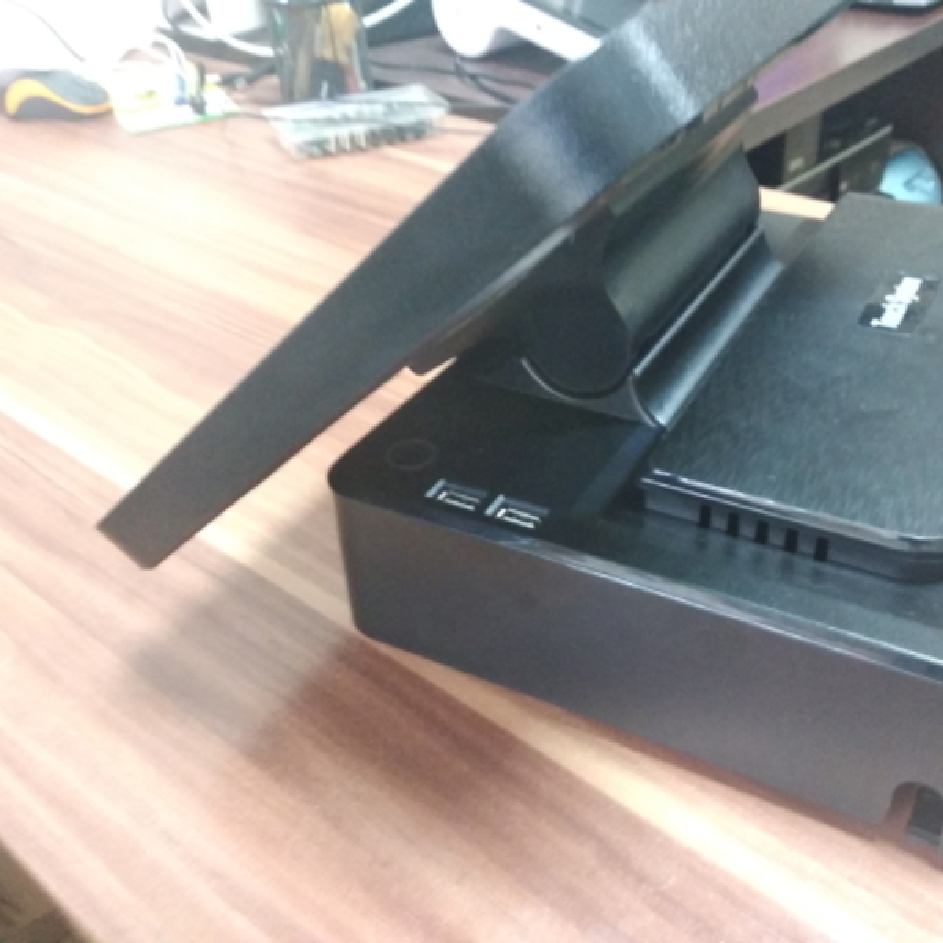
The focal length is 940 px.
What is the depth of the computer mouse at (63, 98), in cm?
89.0
